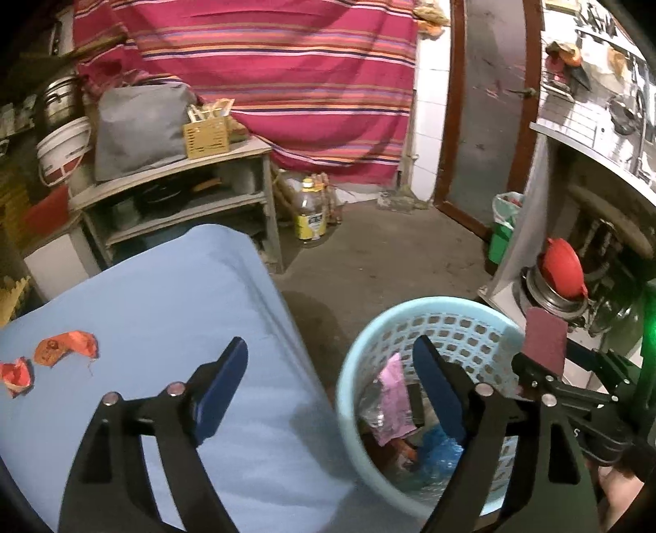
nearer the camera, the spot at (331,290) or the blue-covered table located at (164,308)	The blue-covered table located at (164,308).
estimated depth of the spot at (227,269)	348 mm.
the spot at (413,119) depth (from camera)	1401 mm.
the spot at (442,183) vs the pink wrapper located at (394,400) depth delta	1235 mm.
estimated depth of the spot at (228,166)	857 mm.
